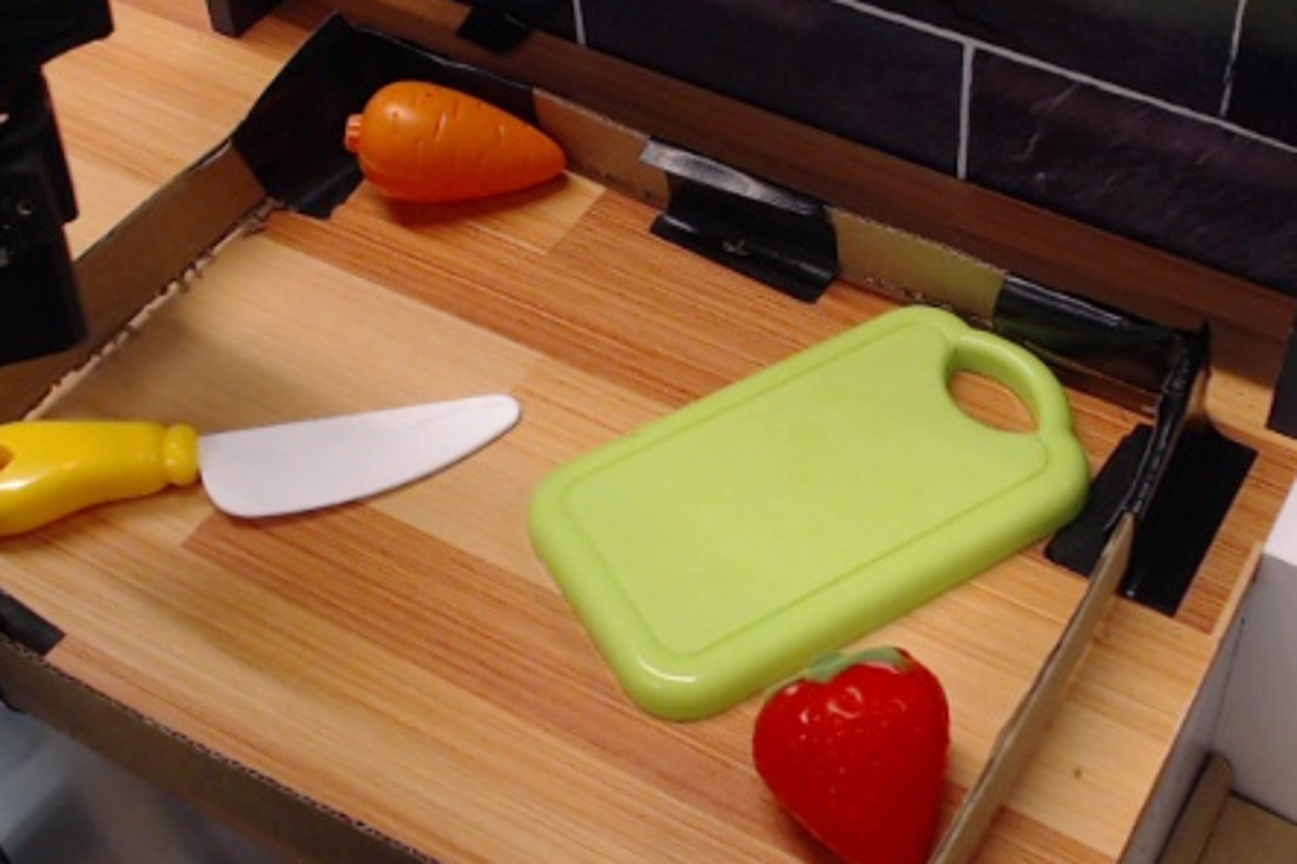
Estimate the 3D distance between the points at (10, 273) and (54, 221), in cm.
2.0
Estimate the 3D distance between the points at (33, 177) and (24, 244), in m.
0.015
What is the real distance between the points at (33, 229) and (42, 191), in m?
0.008
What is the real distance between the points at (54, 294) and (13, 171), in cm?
3.1
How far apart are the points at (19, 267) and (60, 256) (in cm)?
1.3
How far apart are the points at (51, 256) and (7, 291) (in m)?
0.018
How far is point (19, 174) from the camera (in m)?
0.349
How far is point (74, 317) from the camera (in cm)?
37.4
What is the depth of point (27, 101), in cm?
41.1
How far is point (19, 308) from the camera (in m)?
0.374
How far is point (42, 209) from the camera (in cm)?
35.5
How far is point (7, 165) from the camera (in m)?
0.350
